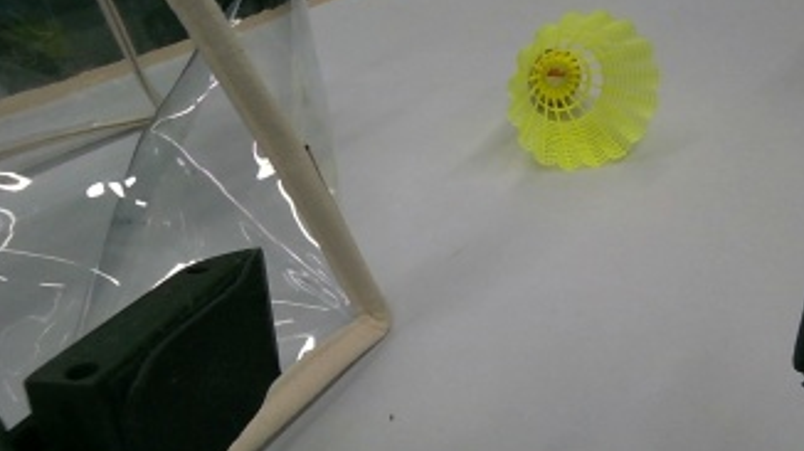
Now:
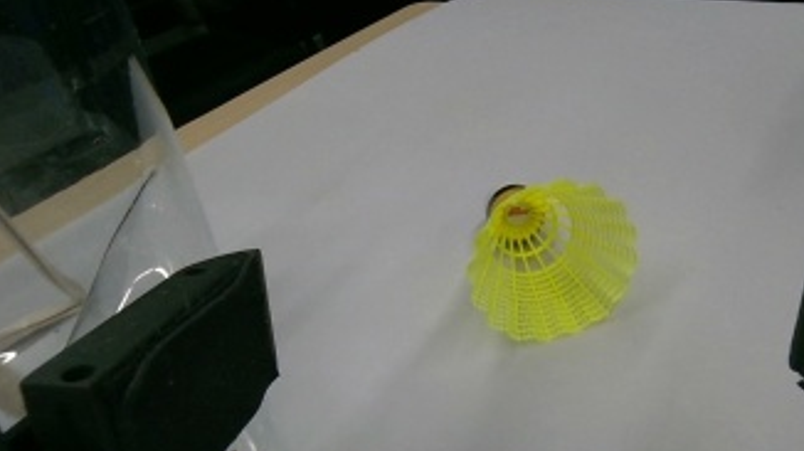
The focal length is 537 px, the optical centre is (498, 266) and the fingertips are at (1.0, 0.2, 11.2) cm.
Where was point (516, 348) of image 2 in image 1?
[541, 172]
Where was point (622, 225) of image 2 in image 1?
[648, 71]
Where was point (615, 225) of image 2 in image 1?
[641, 73]
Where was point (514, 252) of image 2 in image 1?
[548, 106]
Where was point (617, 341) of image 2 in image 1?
[631, 179]
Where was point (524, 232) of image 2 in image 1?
[559, 93]
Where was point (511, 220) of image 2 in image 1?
[549, 81]
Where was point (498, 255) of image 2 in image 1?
[534, 103]
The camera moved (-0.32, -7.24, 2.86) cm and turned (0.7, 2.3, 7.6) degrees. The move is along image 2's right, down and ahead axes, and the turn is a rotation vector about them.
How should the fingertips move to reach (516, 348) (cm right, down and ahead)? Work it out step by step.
In image 1: (541, 172)
Lens distortion: small
Corrected for the turn = (541, 172) rotated by (-0.7, -2.3, -7.6) degrees = (507, 175)
Shift in y = 175 - 348 = -173 px
Pixels from centre = 175 - 266 = -91 px
Depth = (focal length × move down - pixels from centre × move ahead) / shift = (537 × (-7.24) - (-91) × 2.86) / (-173) = (-3887.88 - (-260.26)) / (-173) = -3627.62 / (-173) = 21.0 cm
Right of the camera = (x - centre x) × depth / focal length = (516 - 498) × 21.0 / 537 = 0.7 cm
Down from the camera = (y - centre y) × depth / focal length = (348 - 266) × 21.0 / 537 = 3.2 cm
Offset = (right, down, depth) - fingertips = (0.7, 3.2, 21.0) - (1.0, 0.2, 11.2) = (-0.3, 3.0, 9.8) cm
Between the fingers? no
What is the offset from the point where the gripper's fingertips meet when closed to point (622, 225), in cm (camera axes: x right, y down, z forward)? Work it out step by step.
In image 1: (648, 71)
Lens distortion: small
Corrected for the turn = (648, 71) rotated by (-0.7, -2.3, -7.6) degrees = (598, 64)
Shift in y = 64 - 225 = -161 px
Pixels from centre = 64 - 266 = -202 px
Depth = (focal length × move down - pixels from centre × move ahead) / shift = (537 × (-7.24) - (-202) × 2.86) / (-161) = (-3887.88 - (-577.72)) / (-161) = -3310.16 / (-161) = 20.6 cm
Right of the camera = (x - centre x) × depth / focal length = (622 - 498) × 20.6 / 537 = 4.8 cm
Down from the camera = (y - centre y) × depth / focal length = (225 - 266) × 20.6 / 537 = -1.6 cm
Offset = (right, down, depth) - fingertips = (4.8, -1.6, 20.6) - (1.0, 0.2, 11.2) = (3.8, -1.8, 9.4) cm
Between the fingers? no
